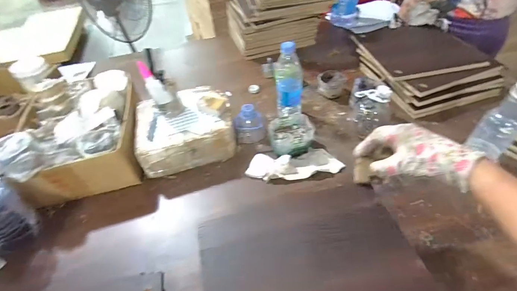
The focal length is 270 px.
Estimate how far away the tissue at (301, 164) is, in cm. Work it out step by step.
Edges: (245, 174), (345, 164)
Physical size ~ 24.0 cm
Size in pixels = sqrt((345 - 245)**2 + (174 - 164)**2) = 100 px
Depth = focal length * physical size / size in pixels = 270 * 24.0 / 100 = 64.8 cm
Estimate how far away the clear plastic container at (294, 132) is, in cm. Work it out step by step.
Edges: (268, 134), (314, 134)
Physical size ~ 11.5 cm
Size in pixels = 314 - 268 = 46 px
Depth = focal length * physical size / size in pixels = 270 * 11.5 / 46 = 67.5 cm
